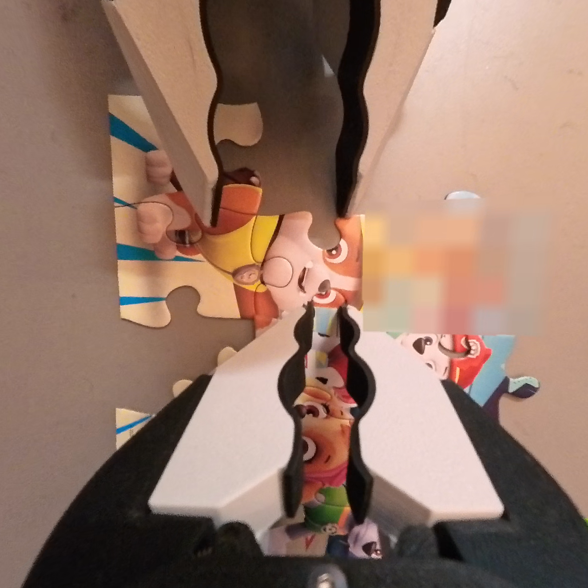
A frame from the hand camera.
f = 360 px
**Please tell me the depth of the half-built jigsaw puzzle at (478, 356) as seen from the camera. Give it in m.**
approx. 0.154 m

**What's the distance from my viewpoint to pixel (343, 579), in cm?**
approx. 4.6 cm

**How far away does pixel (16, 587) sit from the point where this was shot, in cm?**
approx. 16.4 cm

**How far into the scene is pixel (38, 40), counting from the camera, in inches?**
approx. 6.4 in

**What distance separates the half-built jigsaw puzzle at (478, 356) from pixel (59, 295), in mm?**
approx. 185 mm

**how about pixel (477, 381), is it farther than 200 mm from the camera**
no

